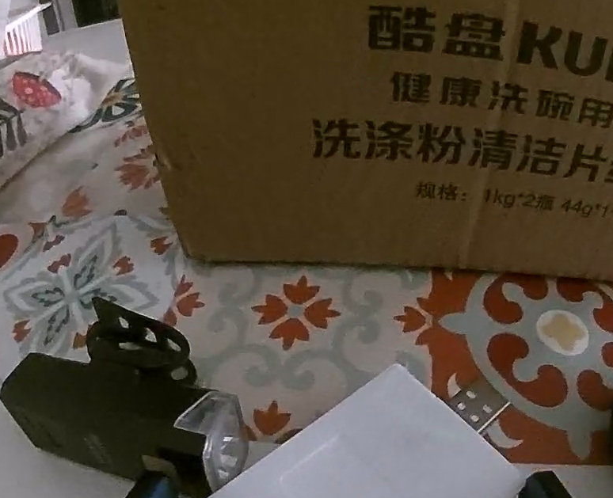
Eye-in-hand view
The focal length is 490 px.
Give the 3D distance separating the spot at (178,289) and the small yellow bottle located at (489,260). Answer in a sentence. I can't spot any small yellow bottle.
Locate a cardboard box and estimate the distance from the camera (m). (455,62), 0.118 m
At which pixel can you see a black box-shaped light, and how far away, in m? (108,419), 0.107 m
